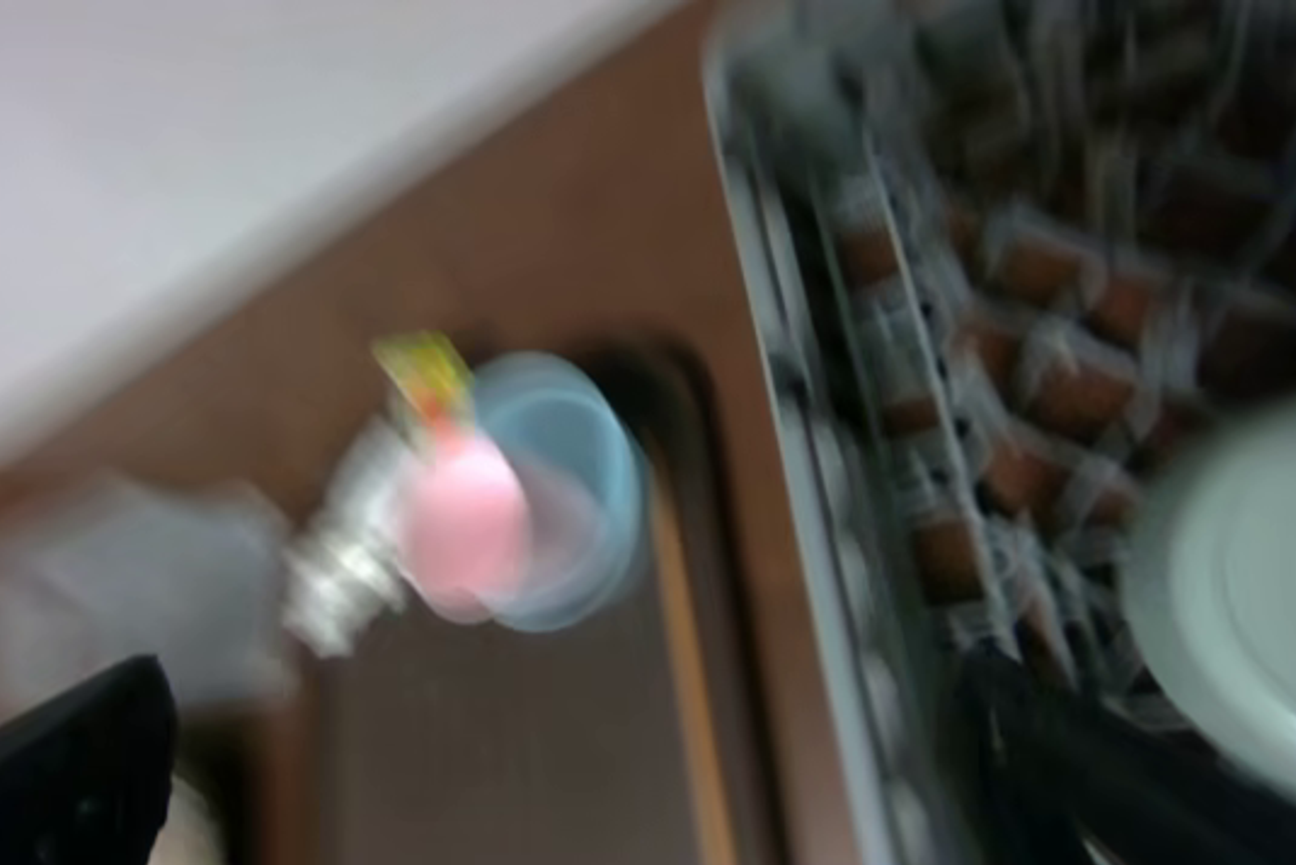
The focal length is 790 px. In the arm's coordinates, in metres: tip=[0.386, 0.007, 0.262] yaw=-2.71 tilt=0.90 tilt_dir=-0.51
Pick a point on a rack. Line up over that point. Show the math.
Rack: pixel (834, 526)
Spot straight below the gripper: (953, 669)
Gap right in the image ≈ -0.020 m
Gap up in the image ≈ 0.048 m
Image right, in the arm's axes = (cos(yaw), sin(yaw)) = (cos(-2.71), sin(-2.71)) = (-0.908, -0.418)
Image up, in the arm's axes = (-sin(yaw), cos(yaw)) = (0.418, -0.908)
Move = gap right × image right + gap up × image up = -0.020 × (-0.908, -0.418) + 0.048 × (0.418, -0.908) = (0.038, -0.035) m
Target = tip + move = (0.386, 0.007) + (0.038, -0.035) = (0.424, -0.028) m
Length of the move = √(0.038² + (-0.035)²) = 0.052 m
Already lined up (within 0.02 m)? 0.052 ≥ 0.02, so no
